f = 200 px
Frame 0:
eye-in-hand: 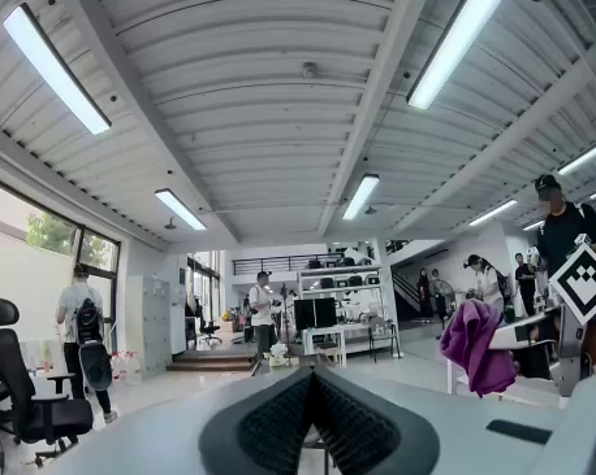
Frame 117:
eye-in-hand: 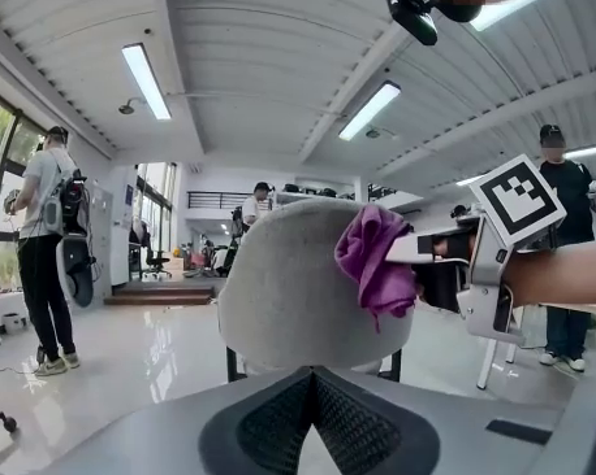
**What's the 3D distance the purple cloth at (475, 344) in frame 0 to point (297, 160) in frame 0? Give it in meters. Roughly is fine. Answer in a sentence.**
Between the purple cloth at (475, 344) in frame 0 and point (297, 160) in frame 0, the distance is 2.7 m.

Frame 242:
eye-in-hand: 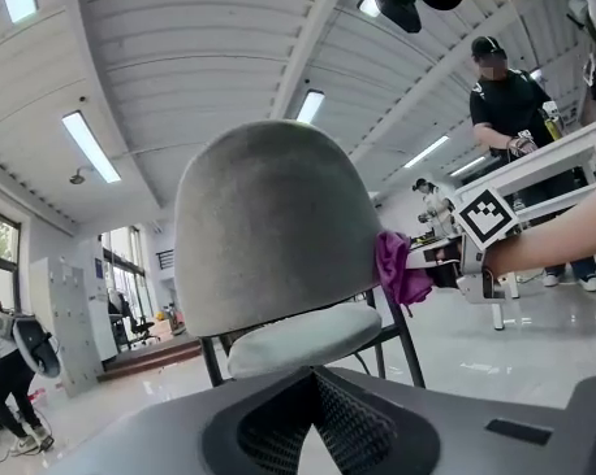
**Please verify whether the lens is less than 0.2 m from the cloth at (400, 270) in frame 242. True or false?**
False.

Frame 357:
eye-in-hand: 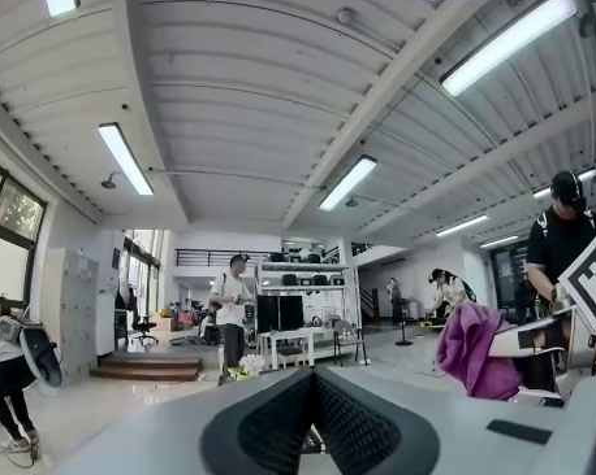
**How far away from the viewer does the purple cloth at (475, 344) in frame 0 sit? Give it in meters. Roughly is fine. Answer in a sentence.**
In camera coordinates, the purple cloth at (475, 344) in frame 0 has a depth of 0.2 m.

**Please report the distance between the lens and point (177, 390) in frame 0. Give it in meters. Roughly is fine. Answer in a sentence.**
Seen from the camera, point (177, 390) in frame 0 lies at a depth of 2.2 m.

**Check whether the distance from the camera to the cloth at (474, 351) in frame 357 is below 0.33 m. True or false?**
True.

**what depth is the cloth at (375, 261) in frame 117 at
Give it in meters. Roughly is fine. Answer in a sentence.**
The cloth at (375, 261) in frame 117 lies at roughly 0.2 m from the camera.

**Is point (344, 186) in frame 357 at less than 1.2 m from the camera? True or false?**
False.

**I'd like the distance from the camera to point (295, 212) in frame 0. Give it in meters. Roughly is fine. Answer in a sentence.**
The camera's distance to point (295, 212) in frame 0 comes out to 3.9 m.

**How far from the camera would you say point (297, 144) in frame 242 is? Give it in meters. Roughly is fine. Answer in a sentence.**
Point (297, 144) in frame 242 has a depth from the camera of 0.3 m.

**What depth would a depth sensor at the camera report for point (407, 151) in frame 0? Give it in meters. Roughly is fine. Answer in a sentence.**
From where the picture was taken, point (407, 151) in frame 0 is about 2.4 m away.

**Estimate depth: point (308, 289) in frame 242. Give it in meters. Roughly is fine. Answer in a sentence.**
The camera sees point (308, 289) in frame 242 at a depth of 0.3 m.

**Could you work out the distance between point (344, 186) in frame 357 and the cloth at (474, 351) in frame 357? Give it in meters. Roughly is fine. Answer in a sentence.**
A straight line from point (344, 186) in frame 357 to the cloth at (474, 351) in frame 357 would be 2.5 m long.

